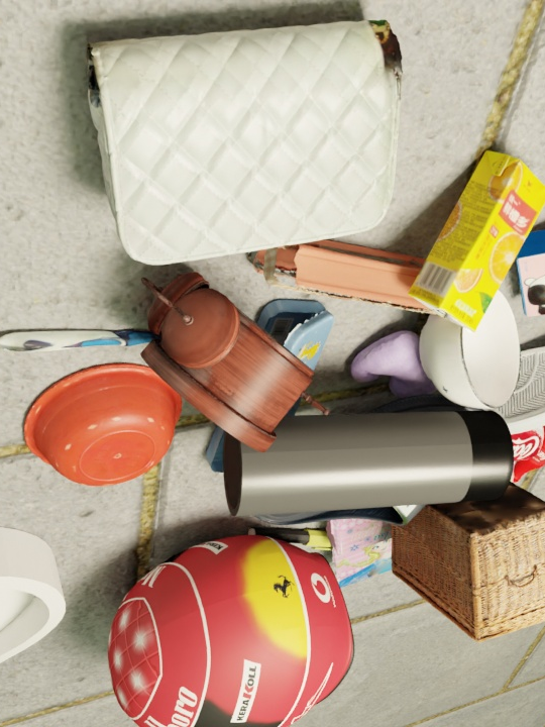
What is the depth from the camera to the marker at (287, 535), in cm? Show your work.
Opposite edges: (248, 533), (328, 537)
Actual size across the line of sight ≈ 9.0 cm
Apparent size = √((328 - 248)² + (537 - 533)²) = 80 px
Focal length ≈ 930 px
Depth = focal length · actual size / apparent size = 930 · 9.0 / 80 = 104.6 cm
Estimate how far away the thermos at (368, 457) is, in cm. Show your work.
Opposite edges: (223, 468), (513, 456)
Actual size across the line of sight ≈ 25.3 cm
Apparent size = √((513 - 223)² + (468 - 456)²) = 290 px
Depth = focal length · actual size / apparent size = 930 · 25.3 / 290 = 81.1 cm
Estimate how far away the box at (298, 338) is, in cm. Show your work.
Opposite edges: (291, 298), (221, 472)
Actual size across the line of sight ≈ 16.6 cm
Apparent size = √((291 - 221)² + (472 - 298)²) = 188 px
Depth = focal length · actual size / apparent size = 930 · 16.6 / 188 = 82.1 cm
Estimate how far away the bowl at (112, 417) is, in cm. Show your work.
Opposite edges: (24, 420), (178, 420)
Actual size across the line of sight ≈ 12.8 cm
Apparent size = 178 - 24 = 154 px
Depth = focal length · actual size / apparent size = 930 · 12.8 / 154 = 77.3 cm
